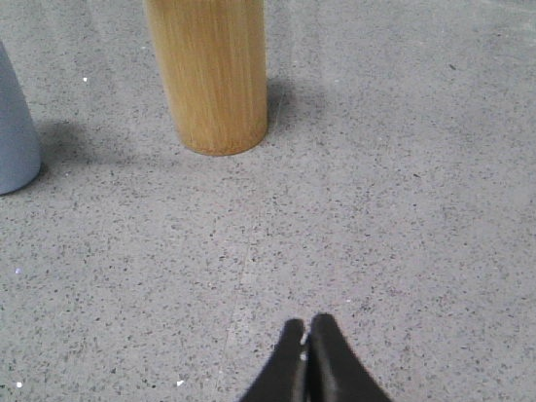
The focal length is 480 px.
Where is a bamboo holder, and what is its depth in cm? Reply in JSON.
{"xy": [208, 41], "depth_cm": 31.9}
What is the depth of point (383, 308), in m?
0.304
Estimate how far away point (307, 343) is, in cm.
9.8
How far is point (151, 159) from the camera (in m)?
0.392
